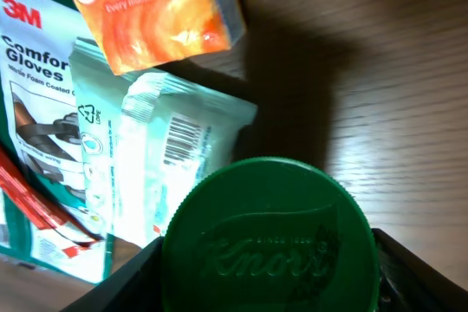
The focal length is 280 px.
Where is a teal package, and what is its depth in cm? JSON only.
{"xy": [160, 124], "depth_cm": 12.5}
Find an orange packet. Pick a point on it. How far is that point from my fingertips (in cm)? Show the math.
Where the fingertips would meet: at (262, 258), depth ≈ 9.5 cm
Orange packet: at (151, 33), depth ≈ 9.5 cm
Ahead = object depth - fingertip depth = 9.5 - 9.5 = 0.0 cm
Right of the fingertips ≈ -3.8 cm
Down from the fingertips ≈ -7.6 cm
Total distance = √(ahead² + right² + down²) = √(0.0² + (-3.8)² + (-7.6)²) = 8.5 cm
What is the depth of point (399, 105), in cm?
12.4
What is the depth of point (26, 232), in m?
0.22
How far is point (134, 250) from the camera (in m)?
0.23
